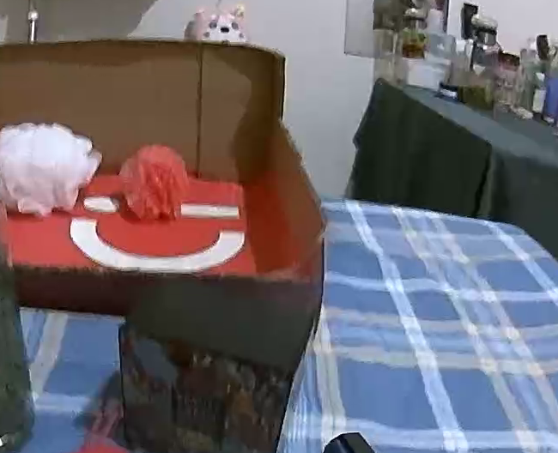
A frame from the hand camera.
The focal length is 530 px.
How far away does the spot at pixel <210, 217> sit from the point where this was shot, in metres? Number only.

0.45

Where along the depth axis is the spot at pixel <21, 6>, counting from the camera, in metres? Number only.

1.23

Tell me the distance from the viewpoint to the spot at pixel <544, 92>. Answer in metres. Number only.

1.29

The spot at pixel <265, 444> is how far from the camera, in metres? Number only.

0.19

